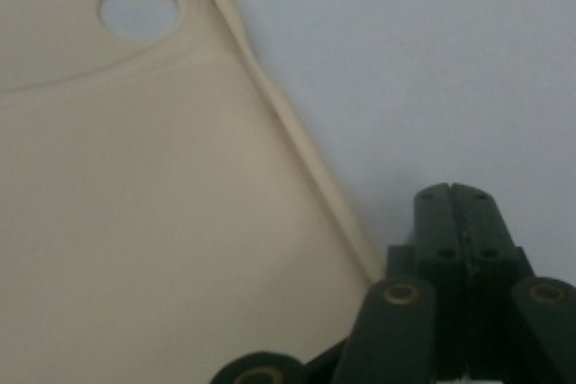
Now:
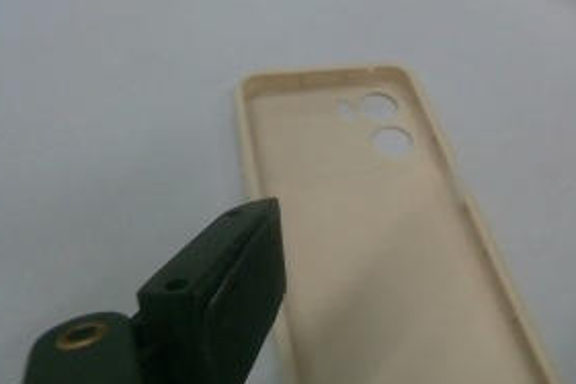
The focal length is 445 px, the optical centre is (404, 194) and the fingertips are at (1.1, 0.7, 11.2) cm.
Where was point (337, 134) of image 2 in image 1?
[26, 4]
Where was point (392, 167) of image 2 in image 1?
[140, 55]
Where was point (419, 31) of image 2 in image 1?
out of view
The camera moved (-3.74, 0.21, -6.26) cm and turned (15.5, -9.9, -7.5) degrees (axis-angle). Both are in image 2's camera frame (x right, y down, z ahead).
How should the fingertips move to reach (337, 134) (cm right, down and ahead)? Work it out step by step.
Same point in image 1: (26, 4)
Lens distortion: small
Corrected for the turn = (26, 4) rotated by (-15.5, 9.9, 7.5) degrees = (180, 113)
Disparity in x = 180 - 337 = -157 px
Pixels from centre = 180 - 404 = -224 px
Depth = (focal length * move right - pixels from centre * move ahead) / disparity = (445 * (-3.74) - (-224) * (-6.26)) / (-157) = (-1664.3 - 1402.24) / (-157) = -3066.54 / (-157) = 19.5 cm
Right of the camera = (x - centre x) * depth / focal length = (337 - 404) * 19.5 / 445 = -2.9 cm
Down from the camera = (y - centre y) * depth / focal length = (134 - 194) * 19.5 / 445 = -2.6 cm
Offset = (right, down, depth) - fingertips = (-2.9, -2.6, 19.5) - (1.1, 0.7, 11.2) = (-4.0, -3.3, 8.3) cm
Is that point where the fingertips would close? no
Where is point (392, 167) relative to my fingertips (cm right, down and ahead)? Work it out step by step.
Same point in image 1: (140, 55)
Lens distortion: small
Corrected for the turn = (140, 55) rotated by (-15.5, 9.9, 7.5) degrees = (255, 161)
Disparity in x = 255 - 392 = -137 px
Pixels from centre = 255 - 404 = -149 px
Depth = (focal length * move right - pixels from centre * move ahead) / disparity = (445 * (-3.74) - (-149) * (-6.26)) / (-137) = (-1664.3 - 932.74) / (-137) = -2597.04 / (-137) = 19.0 cm
Right of the camera = (x - centre x) * depth / focal length = (392 - 404) * 19.0 / 445 = -0.5 cm
Down from the camera = (y - centre y) * depth / focal length = (167 - 194) * 19.0 / 445 = -1.2 cm
Offset = (right, down, depth) - fingertips = (-0.5, -1.2, 19.0) - (1.1, 0.7, 11.2) = (-1.6, -1.9, 7.8) cm
Is that point where the fingertips would close? no
